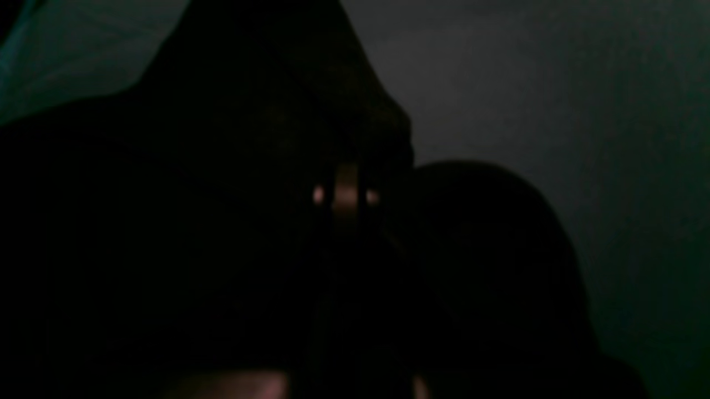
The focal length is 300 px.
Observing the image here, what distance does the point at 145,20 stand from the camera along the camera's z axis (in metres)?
0.252

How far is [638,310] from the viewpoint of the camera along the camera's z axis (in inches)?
3.95

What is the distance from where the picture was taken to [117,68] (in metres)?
0.251

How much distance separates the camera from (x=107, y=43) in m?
0.264

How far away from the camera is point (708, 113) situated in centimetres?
10.2

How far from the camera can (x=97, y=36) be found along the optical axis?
0.888ft

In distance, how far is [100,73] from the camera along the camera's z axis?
0.846ft

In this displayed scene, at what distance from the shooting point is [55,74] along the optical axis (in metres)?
0.280

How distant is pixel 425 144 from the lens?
0.132 m
